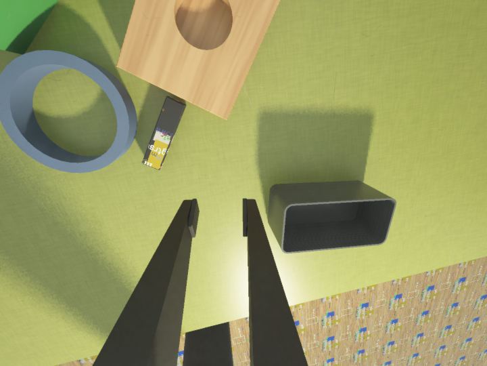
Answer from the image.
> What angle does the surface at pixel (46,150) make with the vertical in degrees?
2
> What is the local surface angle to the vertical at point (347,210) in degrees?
90
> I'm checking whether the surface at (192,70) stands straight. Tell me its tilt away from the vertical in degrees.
90
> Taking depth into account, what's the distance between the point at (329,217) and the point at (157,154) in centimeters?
21.6
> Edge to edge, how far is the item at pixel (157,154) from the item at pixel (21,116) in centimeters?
1.6
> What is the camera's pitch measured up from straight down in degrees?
22
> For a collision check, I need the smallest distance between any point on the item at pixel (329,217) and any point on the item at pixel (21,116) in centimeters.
15.1
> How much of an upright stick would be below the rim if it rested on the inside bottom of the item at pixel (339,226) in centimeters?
5.1
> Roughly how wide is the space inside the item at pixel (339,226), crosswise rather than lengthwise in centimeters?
5.3
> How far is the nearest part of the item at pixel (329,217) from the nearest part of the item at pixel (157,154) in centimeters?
11.8
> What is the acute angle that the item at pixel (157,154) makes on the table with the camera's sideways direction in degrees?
63
